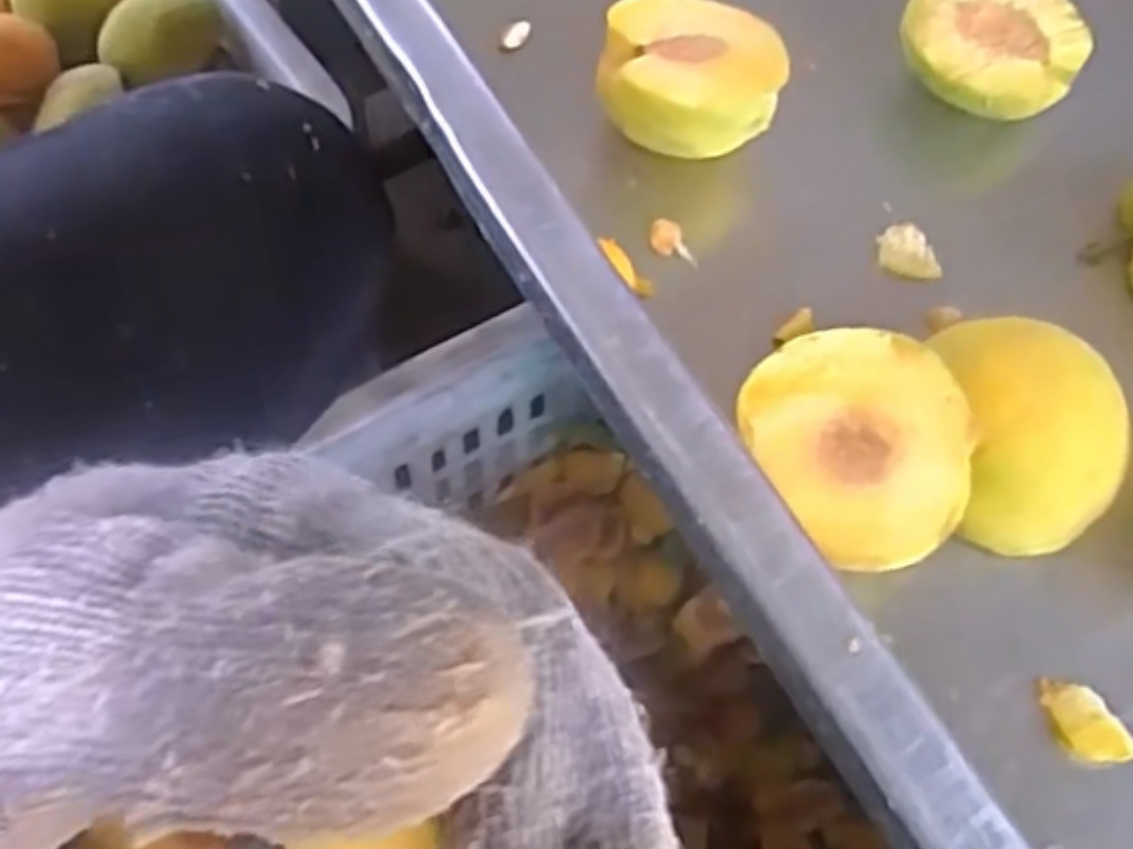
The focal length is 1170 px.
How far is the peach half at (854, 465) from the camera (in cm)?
32.1
